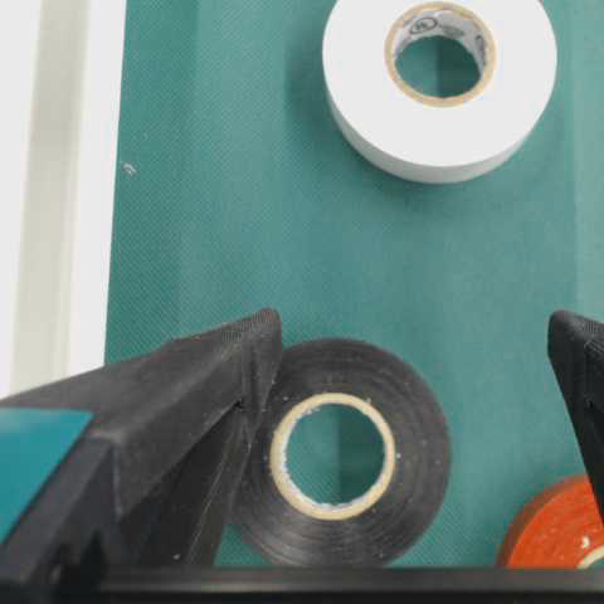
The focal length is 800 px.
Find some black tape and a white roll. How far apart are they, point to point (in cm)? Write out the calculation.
Black tape: at (359, 370), depth: about 24.2 cm
White roll: at (418, 137), depth: about 25.4 cm
Difference in the image plane: about 7.5 cm
Depth difference = 25.4 - 24.2 = 1.2 cm
Total distance = sqrt(difference in the image plane^2 + depth difference^2) = sqrt(7.5^2 + 1.2^2) = 7.6 cm
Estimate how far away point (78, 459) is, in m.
0.091
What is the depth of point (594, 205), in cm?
27.3
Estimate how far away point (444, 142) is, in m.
0.254
